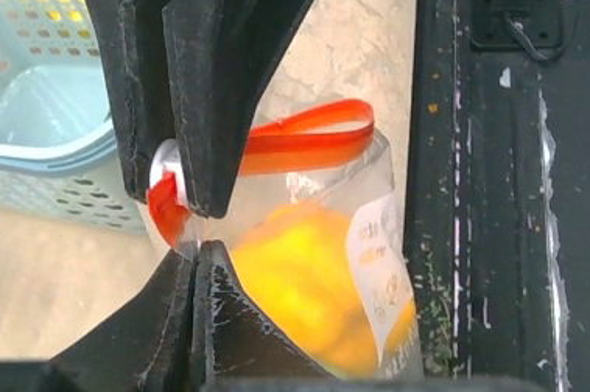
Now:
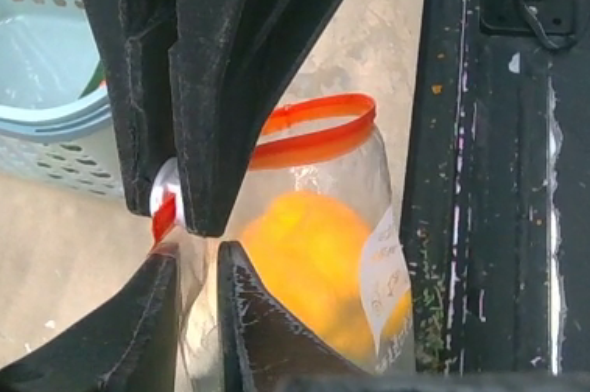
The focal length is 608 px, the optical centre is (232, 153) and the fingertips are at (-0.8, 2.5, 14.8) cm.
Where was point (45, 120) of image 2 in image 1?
[59, 156]
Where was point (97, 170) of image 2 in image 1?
[110, 202]
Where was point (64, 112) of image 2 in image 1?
[76, 147]
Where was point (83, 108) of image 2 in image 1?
[93, 141]
